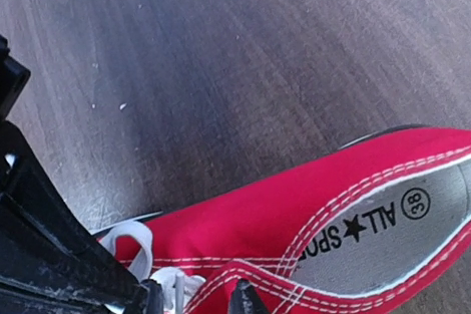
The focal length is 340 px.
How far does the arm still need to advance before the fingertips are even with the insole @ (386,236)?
0.023 m

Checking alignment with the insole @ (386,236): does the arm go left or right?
right

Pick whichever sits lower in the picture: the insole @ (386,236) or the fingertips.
the fingertips

